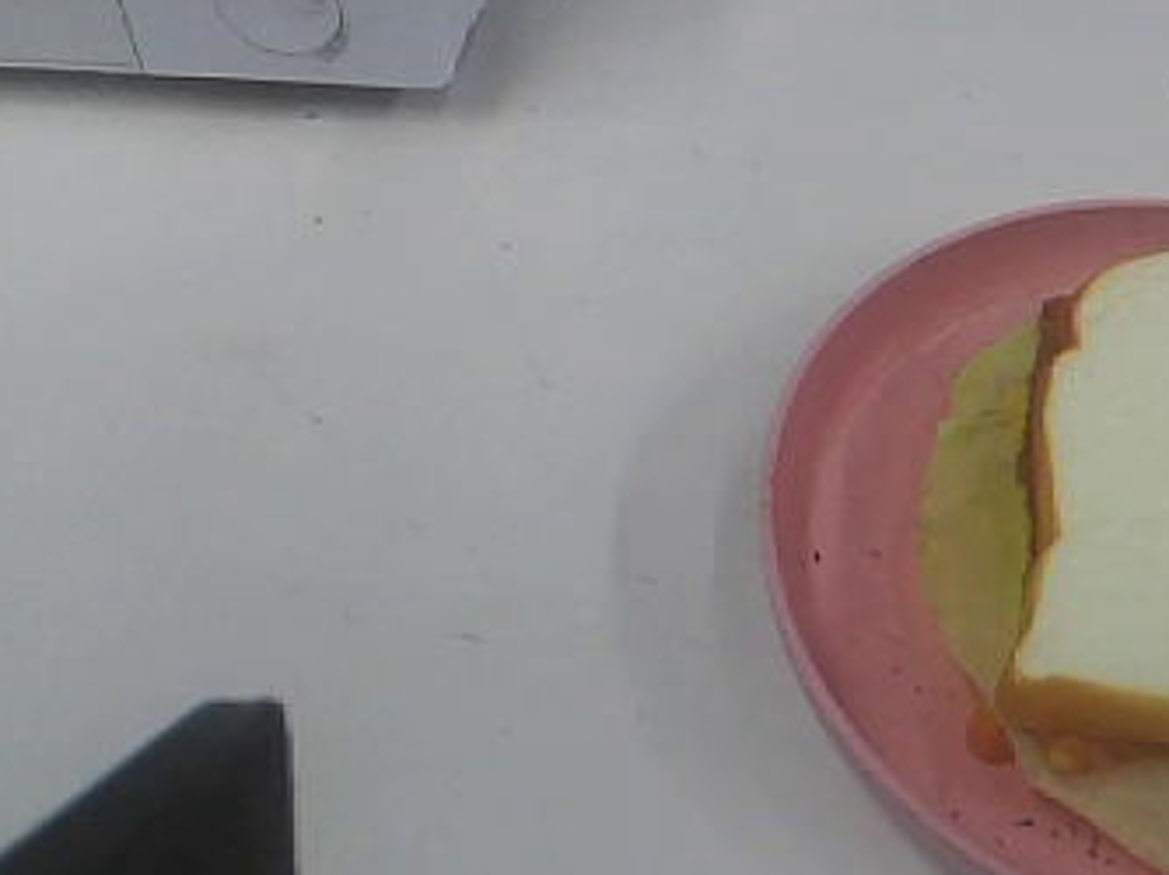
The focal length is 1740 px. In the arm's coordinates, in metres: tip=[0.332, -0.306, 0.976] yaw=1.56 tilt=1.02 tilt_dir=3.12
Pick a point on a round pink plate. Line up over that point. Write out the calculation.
Round pink plate: pixel (852, 509)
Spot straight below the gripper: below the picture
Error right in the picture ~ 0.025 m
Error up in the picture ~ 0.184 m
Picture right, in the arm's axes = (cos(yaw), sin(yaw)) = (cos(1.56), sin(1.56)) = (0.011, 1.000)
Picture up, in the arm's axes = (-sin(yaw), cos(yaw)) = (-1.000, 0.011)
Move = error right * picture right + error up * picture up = 0.025 * (0.011, 1.000) + 0.184 * (-1.000, 0.011) = (-0.184, 0.027) m
New position = tip + move = (0.332, -0.306) + (-0.184, 0.027) = (0.148, -0.279) m
Distance to move = sqrt((-0.184)**2 + 0.027**2) = 0.186 m
Lined up before the move (within 0.02 m)? 0.186 >= 0.02, so no
